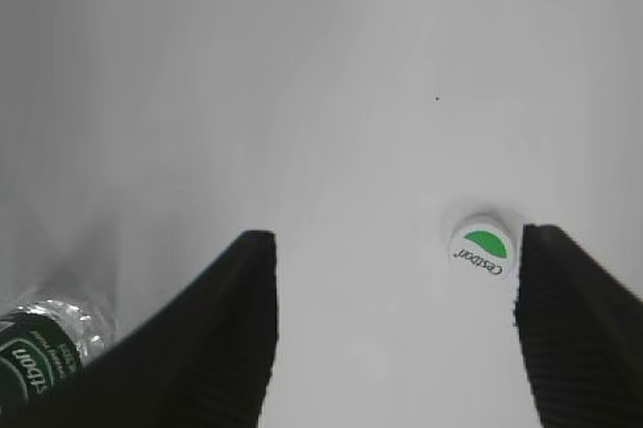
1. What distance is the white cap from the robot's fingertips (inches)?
7.5
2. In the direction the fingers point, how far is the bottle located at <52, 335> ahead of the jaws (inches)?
6.2
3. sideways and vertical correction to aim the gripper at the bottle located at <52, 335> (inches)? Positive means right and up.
-6.6, -5.8
